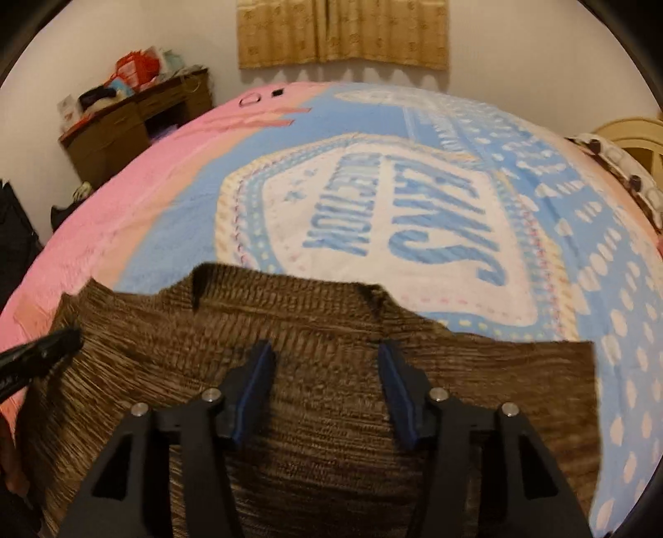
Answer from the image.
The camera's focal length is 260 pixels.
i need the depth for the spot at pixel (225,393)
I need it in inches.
3.0 inches
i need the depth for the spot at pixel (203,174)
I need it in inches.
10.0 inches
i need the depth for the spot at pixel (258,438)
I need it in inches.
3.5 inches
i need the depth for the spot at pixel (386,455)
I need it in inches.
3.2 inches
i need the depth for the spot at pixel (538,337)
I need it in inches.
4.5 inches
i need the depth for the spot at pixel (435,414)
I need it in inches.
2.6 inches
